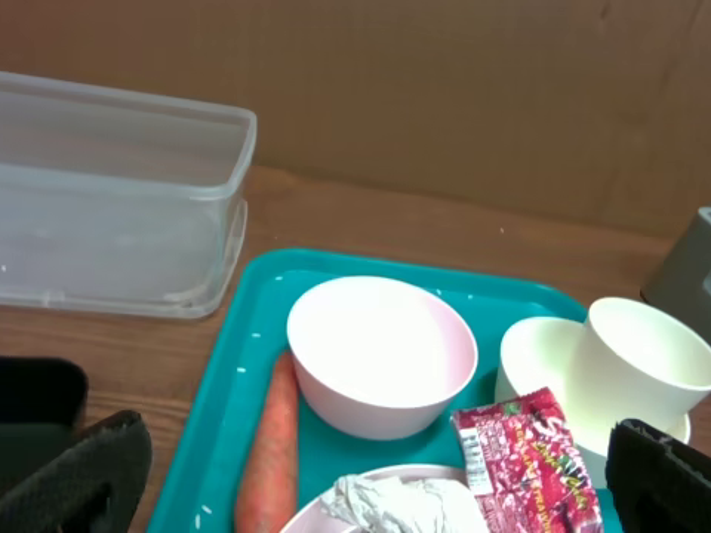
lateral correction for the carrot = left
end effector to the teal tray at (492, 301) axial (inches) = 12.3
fingertip plane to the carrot (inches) = 3.1
the teal tray left-right offset from the gripper axis (inches; use signs: + is right) = 4.0
Camera frame vertical offset sign from the tool axis for the carrot = down
